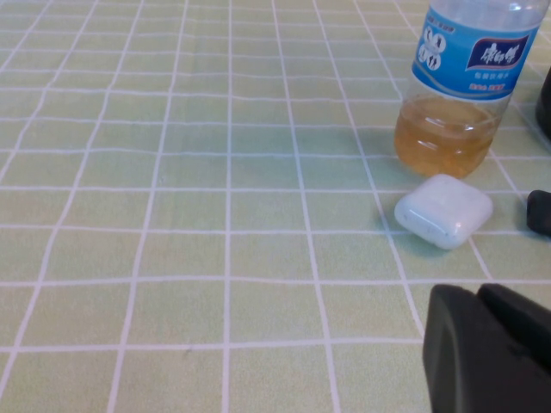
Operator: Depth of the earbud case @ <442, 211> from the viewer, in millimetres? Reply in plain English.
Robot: Seen from the camera, the earbud case @ <442, 211> lies at a depth of 292 millimetres.
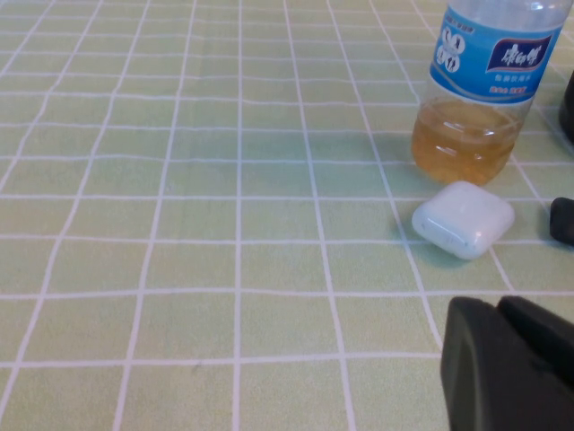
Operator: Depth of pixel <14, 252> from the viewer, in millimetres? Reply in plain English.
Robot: Seen from the camera, pixel <14, 252> lies at a depth of 286 millimetres.
